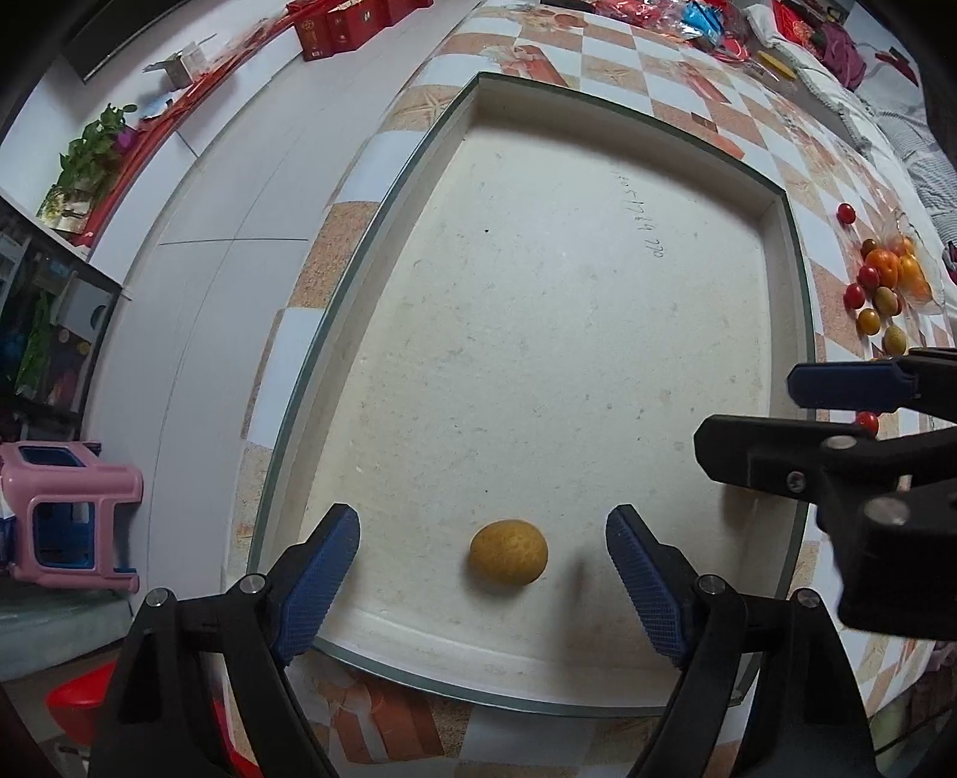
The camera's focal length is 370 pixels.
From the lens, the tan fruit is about 4 in away.
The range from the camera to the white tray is 6 in.
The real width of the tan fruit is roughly 1 in.
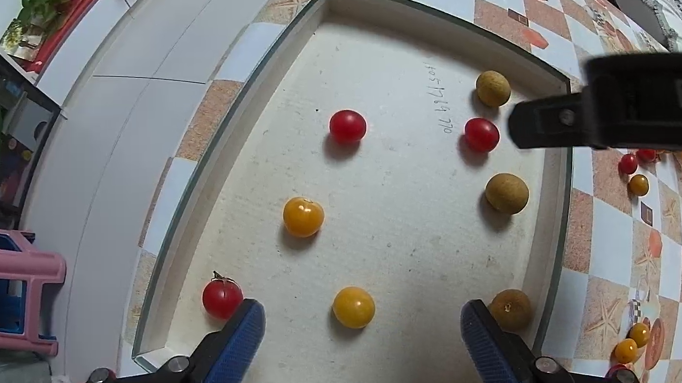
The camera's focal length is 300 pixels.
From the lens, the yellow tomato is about 6 in away.
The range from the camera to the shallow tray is 6 in.
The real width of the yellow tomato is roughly 1 in.
